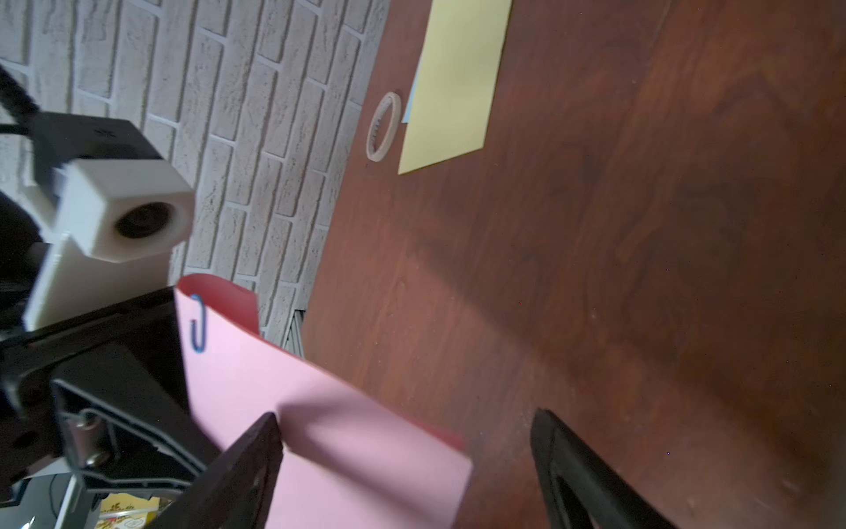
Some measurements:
the yellow sheet located at 465,31 vs the pink sheet located at 371,472 closer to fingers = The pink sheet
tool-frame move to the blue paperclip = Left by 2.8in, up by 1.3in, forward by 0.8in
